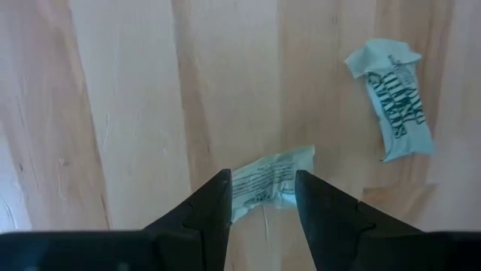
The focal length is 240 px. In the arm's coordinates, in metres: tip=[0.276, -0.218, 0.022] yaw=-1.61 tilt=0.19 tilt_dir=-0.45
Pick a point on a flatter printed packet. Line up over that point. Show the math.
Flatter printed packet: at (264, 180)
Going straight down, the gripper lands at: (260, 171)
Gap right in the image ≈ 0.002 m
Gap up in the image ≈ -0.005 m
Image right, in the arm's axes = (cos(yaw), sin(yaw)) = (cos(-1.61), sin(-1.61)) = (-0.039, -0.999)
Image up, in the arm's axes = (-sin(yaw), cos(yaw)) = (0.999, -0.039)
Move = gap right × image right + gap up × image up = 0.002 × (-0.039, -0.999) + (-0.005) × (0.999, -0.039) = (-0.005, -0.002) m
Goal = tip + move = (0.276, -0.218) + (-0.005, -0.002) = (0.271, -0.220) m
Distance to move = √((-0.005)² + (-0.002)²) = 0.005 m
Already lined up (within 0.02 m)? 0.005 < 0.02, so yes
